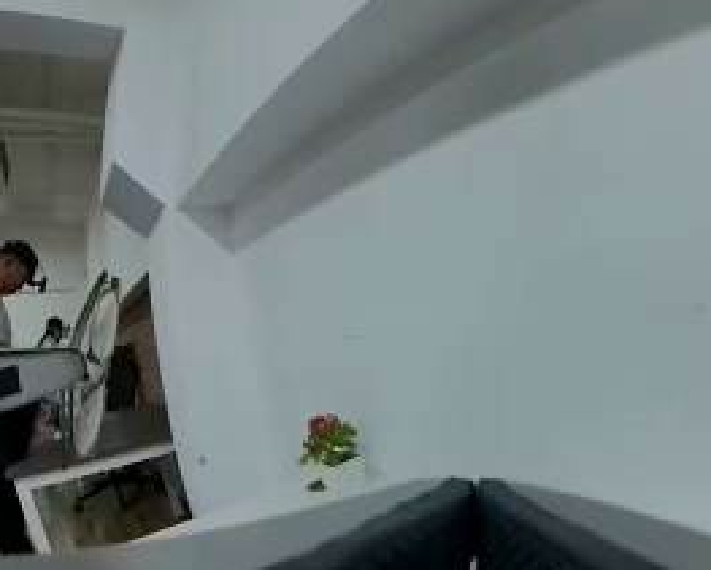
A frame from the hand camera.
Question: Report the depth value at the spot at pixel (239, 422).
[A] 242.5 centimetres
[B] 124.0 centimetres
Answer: B

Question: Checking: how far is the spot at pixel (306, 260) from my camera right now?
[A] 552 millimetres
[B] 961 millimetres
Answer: B

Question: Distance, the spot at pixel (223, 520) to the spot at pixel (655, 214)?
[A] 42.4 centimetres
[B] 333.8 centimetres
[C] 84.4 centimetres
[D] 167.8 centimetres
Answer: C

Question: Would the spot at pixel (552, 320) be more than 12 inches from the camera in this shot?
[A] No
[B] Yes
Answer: B

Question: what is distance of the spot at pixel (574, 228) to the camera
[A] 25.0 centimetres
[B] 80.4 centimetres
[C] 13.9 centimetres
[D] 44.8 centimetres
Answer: D

